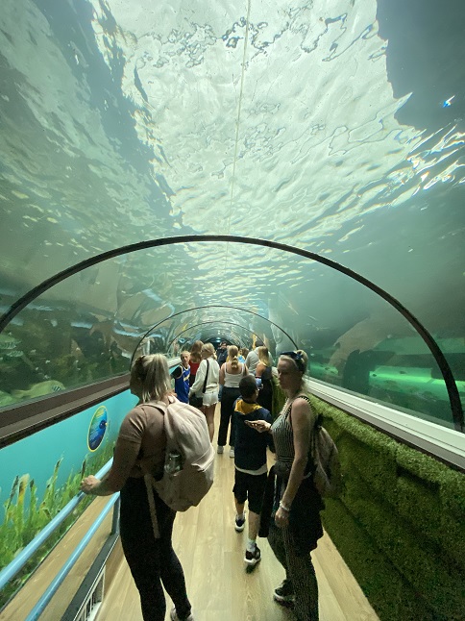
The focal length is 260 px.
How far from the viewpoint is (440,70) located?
279cm

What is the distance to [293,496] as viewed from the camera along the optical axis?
71.6 inches

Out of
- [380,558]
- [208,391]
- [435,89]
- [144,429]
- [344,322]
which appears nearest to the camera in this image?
[144,429]

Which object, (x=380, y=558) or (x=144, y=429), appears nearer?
(x=144, y=429)

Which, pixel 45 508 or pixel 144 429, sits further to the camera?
pixel 45 508

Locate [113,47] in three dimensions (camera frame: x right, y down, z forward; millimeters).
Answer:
(-1080, -2393, 2361)

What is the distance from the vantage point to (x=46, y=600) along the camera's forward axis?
1.52 m

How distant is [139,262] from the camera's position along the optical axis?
555 cm

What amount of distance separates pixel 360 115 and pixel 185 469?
4014mm

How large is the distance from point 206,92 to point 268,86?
0.65m

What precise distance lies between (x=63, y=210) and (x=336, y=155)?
387 cm

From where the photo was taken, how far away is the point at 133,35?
2.28 meters

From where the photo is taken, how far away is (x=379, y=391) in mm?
6859

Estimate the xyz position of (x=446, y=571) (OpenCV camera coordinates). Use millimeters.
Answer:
(1294, 1579, 1570)

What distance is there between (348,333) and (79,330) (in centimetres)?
835

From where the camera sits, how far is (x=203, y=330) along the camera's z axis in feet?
62.0

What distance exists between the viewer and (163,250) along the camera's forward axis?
5.43 metres

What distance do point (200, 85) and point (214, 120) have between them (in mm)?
376

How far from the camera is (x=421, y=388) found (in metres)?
5.50

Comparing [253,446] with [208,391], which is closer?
[253,446]

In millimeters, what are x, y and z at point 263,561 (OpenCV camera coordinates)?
(336, 2702, 2789)

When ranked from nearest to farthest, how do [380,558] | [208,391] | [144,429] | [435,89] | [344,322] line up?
[144,429] < [380,558] < [435,89] < [208,391] < [344,322]

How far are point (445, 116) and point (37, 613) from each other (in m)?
5.74
